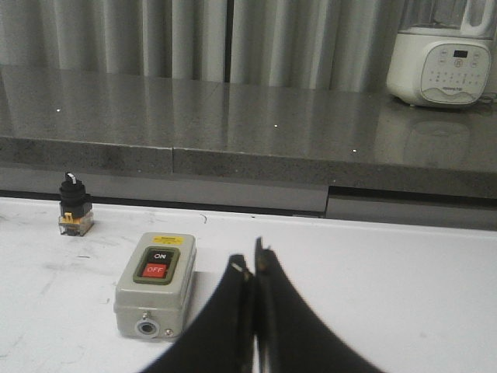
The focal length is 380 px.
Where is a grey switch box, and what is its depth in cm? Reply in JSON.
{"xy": [155, 284], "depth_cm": 32.6}
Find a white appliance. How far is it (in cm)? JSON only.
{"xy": [443, 58], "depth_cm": 83.3}
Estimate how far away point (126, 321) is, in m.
0.327
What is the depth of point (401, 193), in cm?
54.7
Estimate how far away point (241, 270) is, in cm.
9.9
